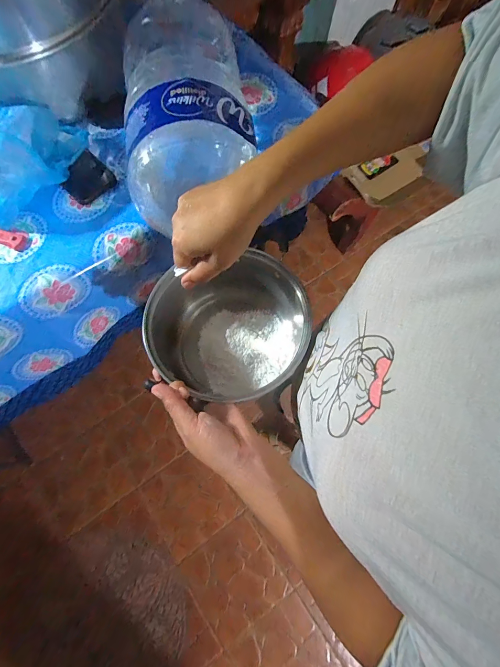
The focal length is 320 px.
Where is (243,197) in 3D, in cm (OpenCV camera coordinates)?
(-0.6, -11.9, 27.5)

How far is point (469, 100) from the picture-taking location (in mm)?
253

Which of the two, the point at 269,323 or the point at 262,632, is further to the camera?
the point at 262,632

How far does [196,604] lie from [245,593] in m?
0.19

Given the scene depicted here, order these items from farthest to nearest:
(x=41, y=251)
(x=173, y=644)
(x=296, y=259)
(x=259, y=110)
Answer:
(x=296, y=259) > (x=173, y=644) > (x=259, y=110) > (x=41, y=251)

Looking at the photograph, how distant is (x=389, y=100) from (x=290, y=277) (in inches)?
8.18

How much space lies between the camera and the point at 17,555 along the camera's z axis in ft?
4.09

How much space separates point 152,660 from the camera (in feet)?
3.51

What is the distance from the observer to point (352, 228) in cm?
146.3

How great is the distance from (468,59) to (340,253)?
127.1 cm

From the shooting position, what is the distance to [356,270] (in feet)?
4.75

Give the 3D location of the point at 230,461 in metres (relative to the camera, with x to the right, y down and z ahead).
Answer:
(-0.019, 0.121, 0.298)

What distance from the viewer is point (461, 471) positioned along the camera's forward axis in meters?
0.17

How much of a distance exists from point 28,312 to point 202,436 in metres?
0.35

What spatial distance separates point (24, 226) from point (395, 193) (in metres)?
1.06

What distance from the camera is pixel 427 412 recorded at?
0.640 feet

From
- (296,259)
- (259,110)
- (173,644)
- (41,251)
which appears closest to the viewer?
(41,251)

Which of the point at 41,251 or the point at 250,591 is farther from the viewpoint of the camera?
the point at 250,591

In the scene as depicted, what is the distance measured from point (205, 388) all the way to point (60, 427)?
98.0 cm

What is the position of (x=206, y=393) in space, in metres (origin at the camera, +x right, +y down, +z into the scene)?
(-0.067, 0.089, 0.470)

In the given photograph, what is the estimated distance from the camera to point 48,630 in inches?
40.20

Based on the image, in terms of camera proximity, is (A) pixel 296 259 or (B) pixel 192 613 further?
(A) pixel 296 259

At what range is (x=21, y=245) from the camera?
46.9cm
